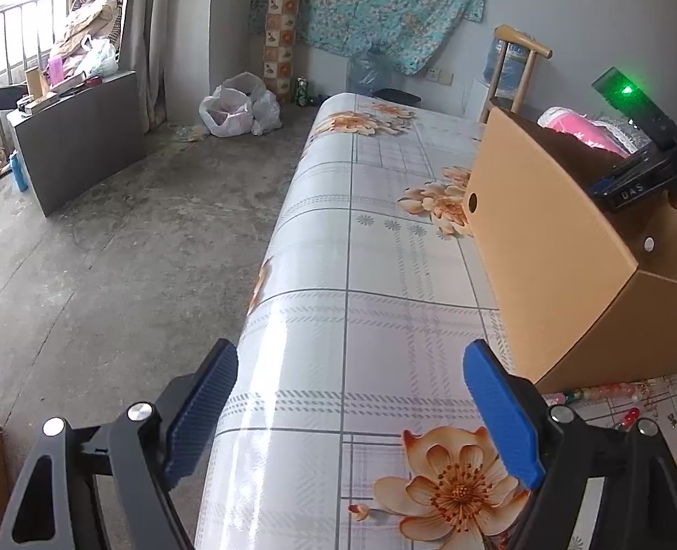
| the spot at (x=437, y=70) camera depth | 163.4cm |
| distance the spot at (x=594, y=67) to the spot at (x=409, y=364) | 236.9cm |
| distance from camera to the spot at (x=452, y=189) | 35.2cm |
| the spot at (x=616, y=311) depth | 11.9cm |
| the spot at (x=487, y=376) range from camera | 9.2cm |
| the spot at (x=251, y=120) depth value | 139.2cm |
